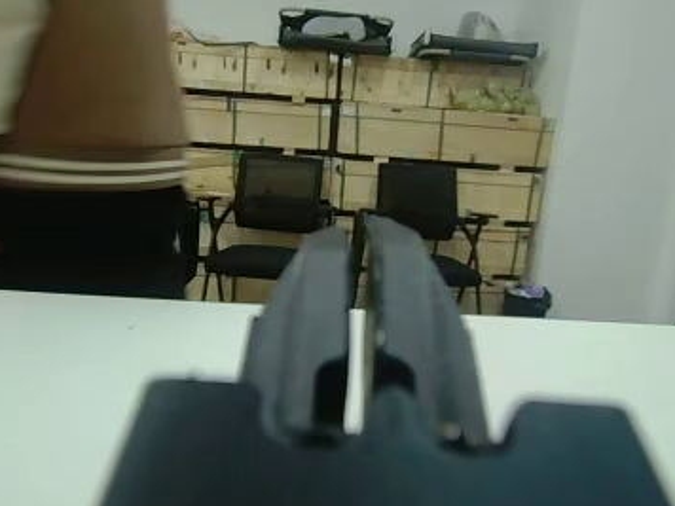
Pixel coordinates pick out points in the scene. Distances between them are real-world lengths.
> distance from pixel (622,207) to pixel (203,67)?
Close to 211 cm.
> distance from pixel (539,190) to the person near (61,59)?
Close to 234 cm.
> distance from pixel (46,213) to pixel (226,71)?
Close to 223 cm.
> distance from pixel (230,340) to pixel (473,251)?
Close to 226 cm.
> What depth does the camera see the person near (61,59) at?
76 cm from the camera.
> Who's farther from the camera here, pixel (46,213) or pixel (622,207)?
Pixel (622,207) is the farther one.
